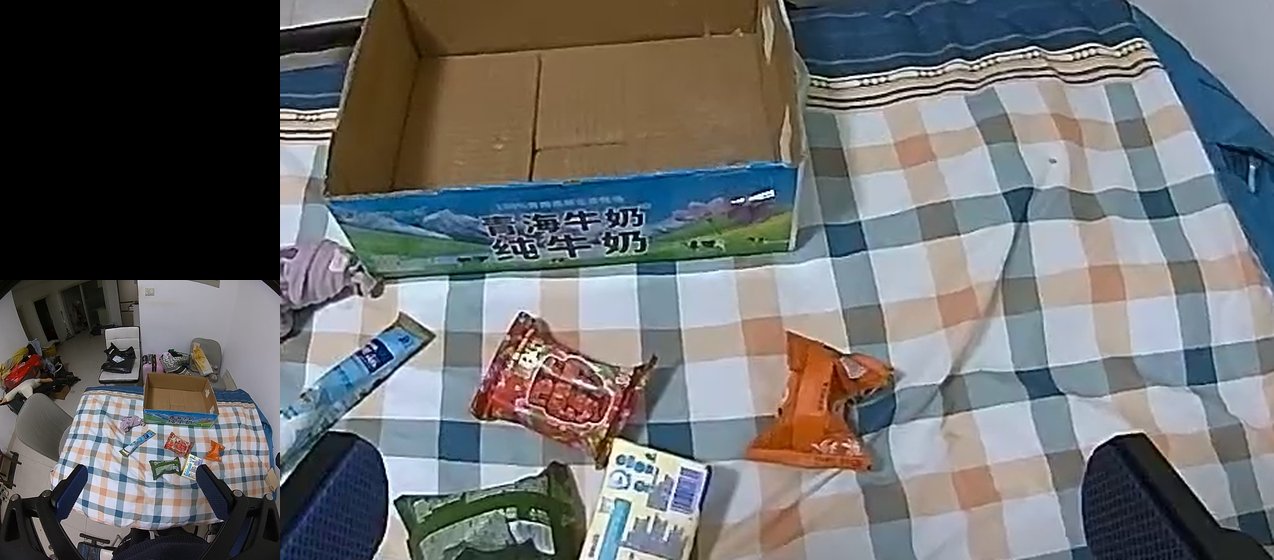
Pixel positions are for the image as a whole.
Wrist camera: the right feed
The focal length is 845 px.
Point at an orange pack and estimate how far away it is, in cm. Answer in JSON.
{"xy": [823, 399], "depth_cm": 52.6}
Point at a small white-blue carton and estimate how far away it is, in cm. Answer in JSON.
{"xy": [647, 517], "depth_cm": 48.5}
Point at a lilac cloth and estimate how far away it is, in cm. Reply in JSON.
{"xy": [305, 283], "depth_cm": 59.3}
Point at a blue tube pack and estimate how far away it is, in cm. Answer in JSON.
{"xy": [338, 395], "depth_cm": 55.3}
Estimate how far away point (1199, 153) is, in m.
0.667
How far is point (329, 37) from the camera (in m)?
1.305
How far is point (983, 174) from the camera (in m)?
0.667
